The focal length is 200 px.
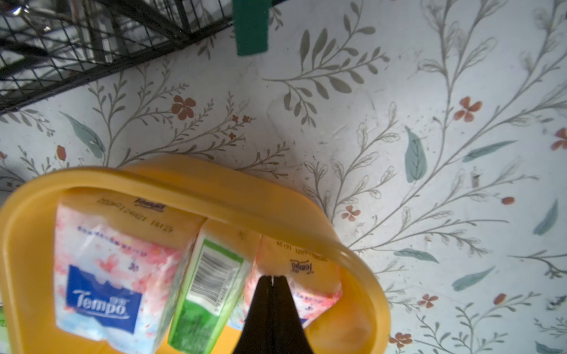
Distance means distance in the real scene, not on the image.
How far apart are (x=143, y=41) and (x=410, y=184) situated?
18.3 centimetres

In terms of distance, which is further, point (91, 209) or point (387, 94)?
point (387, 94)

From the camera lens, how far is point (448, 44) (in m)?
0.108

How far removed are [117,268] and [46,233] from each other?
0.104 ft

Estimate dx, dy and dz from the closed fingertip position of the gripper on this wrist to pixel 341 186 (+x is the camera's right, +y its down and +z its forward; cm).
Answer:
(4.6, -4.2, 4.3)

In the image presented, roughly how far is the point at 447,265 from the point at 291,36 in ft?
0.629

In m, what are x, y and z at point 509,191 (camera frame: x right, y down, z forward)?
(0.158, 0.011, 0.133)

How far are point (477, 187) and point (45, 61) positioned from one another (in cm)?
28.0

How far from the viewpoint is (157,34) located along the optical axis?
11.0cm

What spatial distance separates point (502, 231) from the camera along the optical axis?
14.3 centimetres

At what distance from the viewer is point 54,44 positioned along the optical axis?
0.370 feet

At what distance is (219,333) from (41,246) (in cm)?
8.7

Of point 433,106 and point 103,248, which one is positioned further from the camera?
point 433,106

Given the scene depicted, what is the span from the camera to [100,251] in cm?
8.2

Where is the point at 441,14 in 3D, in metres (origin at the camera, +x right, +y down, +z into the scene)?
(0.088, -0.078, 0.104)

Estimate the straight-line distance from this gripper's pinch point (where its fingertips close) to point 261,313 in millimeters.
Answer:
26

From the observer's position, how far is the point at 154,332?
0.097m

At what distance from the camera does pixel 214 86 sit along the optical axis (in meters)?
0.121

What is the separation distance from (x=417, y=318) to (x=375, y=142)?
0.157m

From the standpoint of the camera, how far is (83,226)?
80mm

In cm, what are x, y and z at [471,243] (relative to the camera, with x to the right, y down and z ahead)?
(14.6, 4.9, 14.7)

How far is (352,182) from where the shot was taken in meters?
0.136

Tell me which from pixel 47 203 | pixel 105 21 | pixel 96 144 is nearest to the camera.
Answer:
pixel 47 203

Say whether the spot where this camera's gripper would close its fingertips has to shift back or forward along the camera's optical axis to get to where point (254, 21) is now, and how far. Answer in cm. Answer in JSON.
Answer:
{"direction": "back", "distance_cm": 4.3}

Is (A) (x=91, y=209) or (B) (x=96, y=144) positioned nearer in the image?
(A) (x=91, y=209)

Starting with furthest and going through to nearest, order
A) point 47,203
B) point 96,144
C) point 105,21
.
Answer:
point 96,144, point 105,21, point 47,203

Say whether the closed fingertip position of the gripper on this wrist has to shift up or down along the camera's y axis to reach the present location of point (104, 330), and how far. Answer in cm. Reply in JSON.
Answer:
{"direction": "down", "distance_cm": 2.1}
